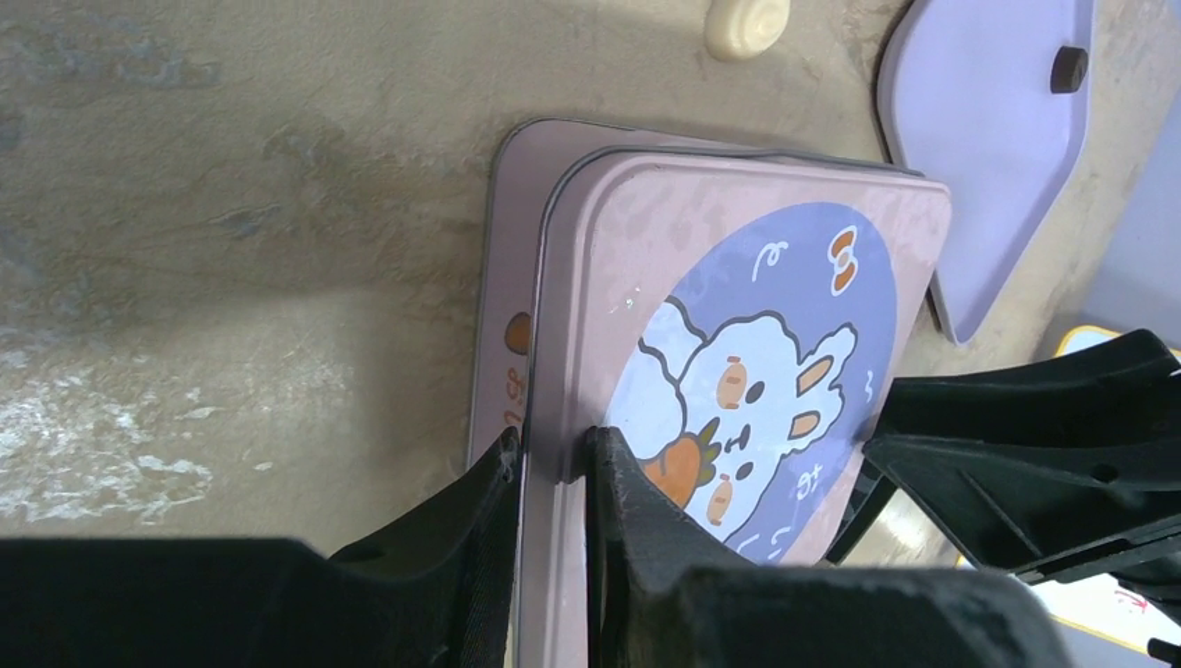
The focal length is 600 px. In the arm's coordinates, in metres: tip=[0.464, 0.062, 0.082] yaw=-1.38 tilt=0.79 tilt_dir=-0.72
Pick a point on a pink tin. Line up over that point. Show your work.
Pink tin: pixel (706, 270)
Where the gripper would land: (505, 397)
Gap right in the image ≈ 0.043 m
Gap up in the image ≈ 0.037 m
Image right, in the arm's axes = (cos(yaw), sin(yaw)) = (cos(-1.38), sin(-1.38)) = (0.190, -0.982)
Image up, in the arm's axes = (-sin(yaw), cos(yaw)) = (0.982, 0.190)
Move = gap right × image right + gap up × image up = 0.043 × (0.190, -0.982) + 0.037 × (0.982, 0.190) = (0.045, -0.035) m
Goal = tip + move = (0.464, 0.062) + (0.045, -0.035) = (0.509, 0.027) m
Distance to move = √(0.045² + (-0.035)²) = 0.057 m
Already lined up (within 0.02 m)? 0.057 ≥ 0.02, so no
